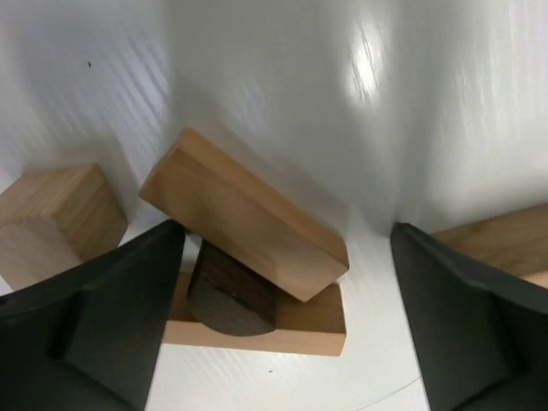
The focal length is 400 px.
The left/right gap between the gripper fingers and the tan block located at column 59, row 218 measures 6.4 centimetres to the left.
